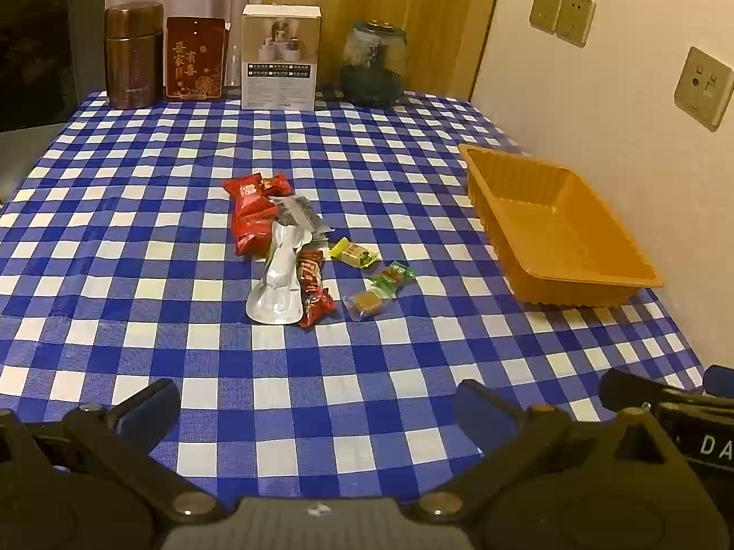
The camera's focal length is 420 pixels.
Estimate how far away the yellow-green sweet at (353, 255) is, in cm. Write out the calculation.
Real span ~ 4.7 cm
Edges: (333, 246), (373, 264)
Span in pixels = sqrt((373 - 333)**2 + (264 - 246)**2) = 44 px
Depth = focal length * real span / span in pixels = 420 * 4.7 / 44 = 44.9 cm
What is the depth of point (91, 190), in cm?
48.5
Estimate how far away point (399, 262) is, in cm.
44.5
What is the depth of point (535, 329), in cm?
38.9
